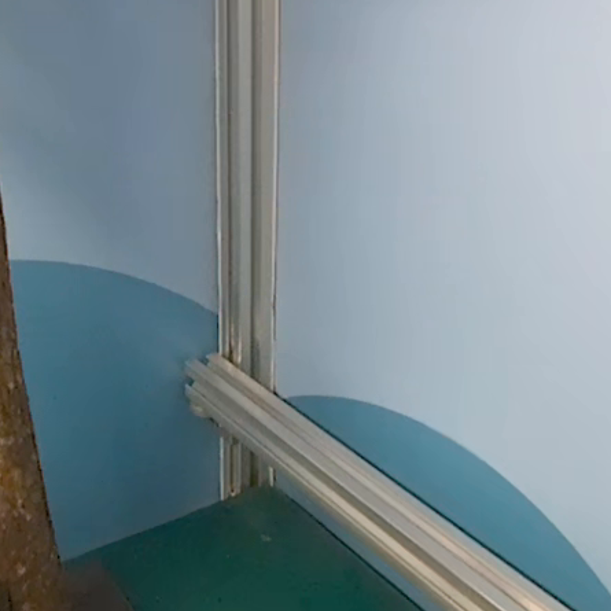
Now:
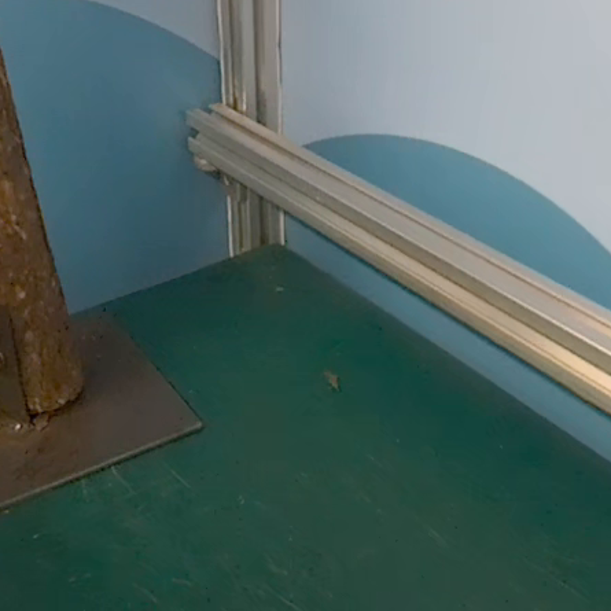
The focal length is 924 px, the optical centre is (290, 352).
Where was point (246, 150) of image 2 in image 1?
[237, 406]
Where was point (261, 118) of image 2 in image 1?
[254, 370]
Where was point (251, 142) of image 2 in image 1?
[243, 399]
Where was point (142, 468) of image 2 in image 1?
out of view
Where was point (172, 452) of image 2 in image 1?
out of view
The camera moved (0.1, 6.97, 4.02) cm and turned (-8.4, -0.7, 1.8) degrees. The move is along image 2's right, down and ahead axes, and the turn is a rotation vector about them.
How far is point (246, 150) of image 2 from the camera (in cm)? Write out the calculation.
In image 1: (237, 406)
Lens distortion: small, but non-square pixels can throw off triangulation
Estimated depth ≈ 65.2 cm
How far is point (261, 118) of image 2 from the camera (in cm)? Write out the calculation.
In image 1: (254, 370)
Lens distortion: small, but non-square pixels can throw off triangulation
Estimated depth ≈ 69.2 cm
